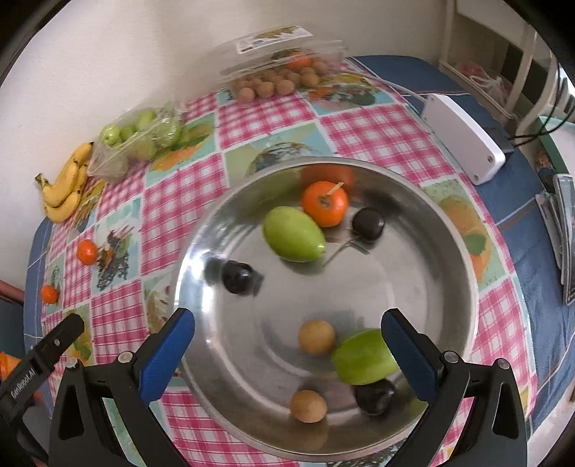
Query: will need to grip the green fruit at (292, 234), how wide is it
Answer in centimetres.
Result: ~4.9 cm
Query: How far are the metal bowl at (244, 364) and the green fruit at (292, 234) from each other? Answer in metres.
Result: ~0.110 m
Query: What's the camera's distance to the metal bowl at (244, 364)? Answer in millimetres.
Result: ~159 mm
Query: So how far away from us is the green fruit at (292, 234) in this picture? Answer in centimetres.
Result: ~15.2 cm
